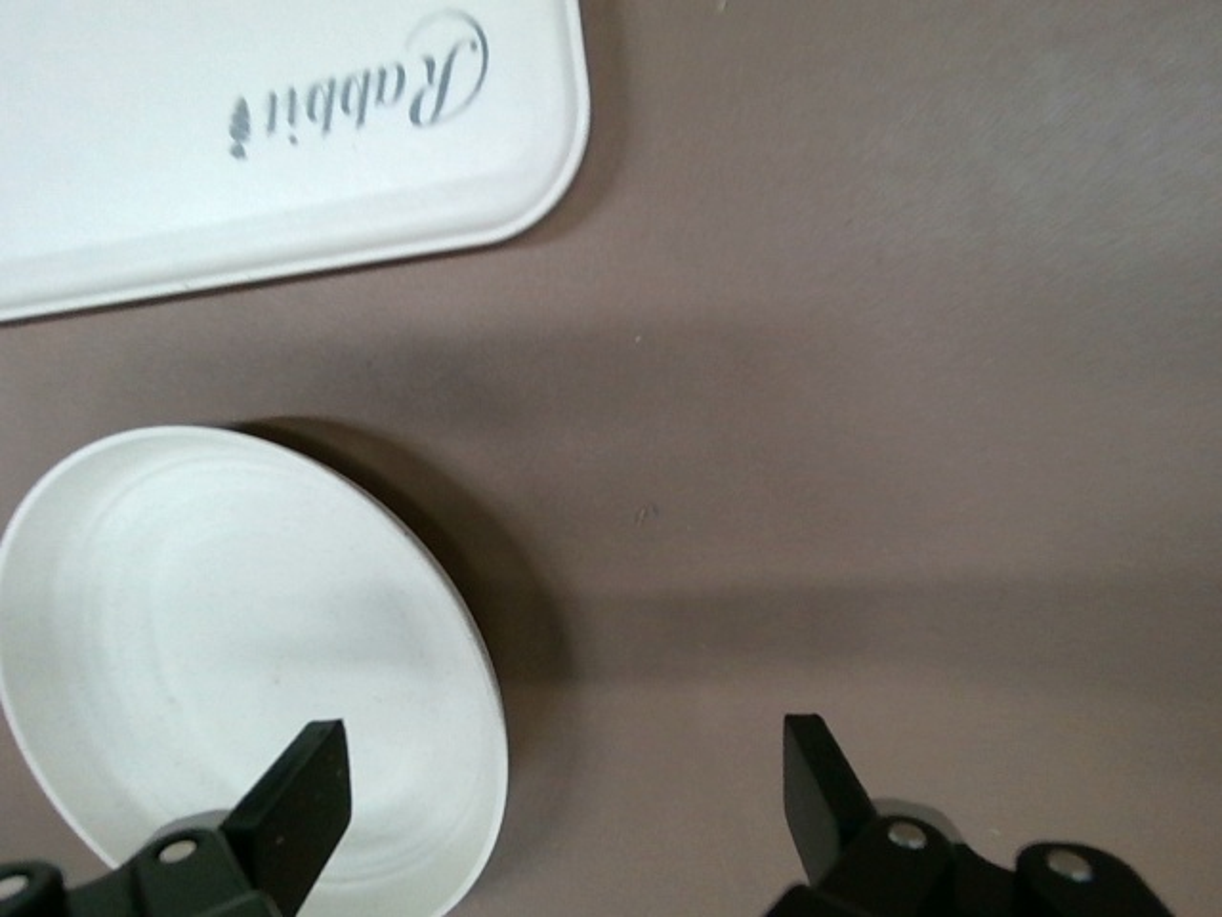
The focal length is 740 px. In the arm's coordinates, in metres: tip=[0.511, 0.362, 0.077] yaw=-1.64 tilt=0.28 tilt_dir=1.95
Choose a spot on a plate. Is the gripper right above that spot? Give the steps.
Plate: at (230, 650)
Where the gripper would land: (636, 599)
Gap right in the image ≈ -0.155 m
Gap up in the image ≈ -0.035 m
Image right, in the arm's axes = (cos(yaw), sin(yaw)) = (cos(-1.64), sin(-1.64)) = (-0.069, -0.998)
Image up, in the arm's axes = (-sin(yaw), cos(yaw)) = (0.998, -0.069)
Move = gap right · image right + gap up · image up = -0.155 · (-0.069, -0.998) + (-0.035) · (0.998, -0.069) = (-0.024, 0.157) m
Target = tip + move = (0.511, 0.362) + (-0.024, 0.157) = (0.487, 0.519) m
Length of the move = √((-0.024)² + 0.157²) = 0.159 m
Lined up (within 0.02 m)? 0.159 ≥ 0.02, so no
